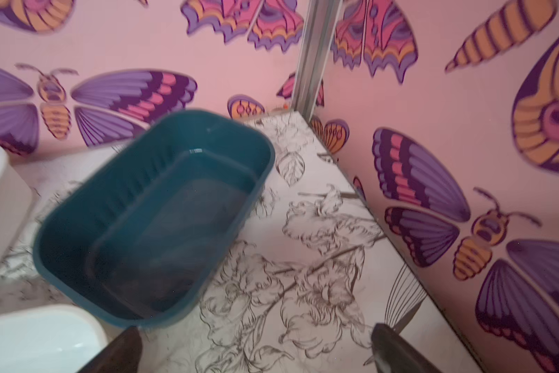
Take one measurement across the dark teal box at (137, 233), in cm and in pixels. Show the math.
Actual span ≈ 25.6 cm
Edge pixels: (88, 310), (214, 113)
Span in the image = √((214 - 88)² + (310 - 113)²) = 234 px
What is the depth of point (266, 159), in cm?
31.3
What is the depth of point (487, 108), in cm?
20.7
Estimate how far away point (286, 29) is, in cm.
37.9
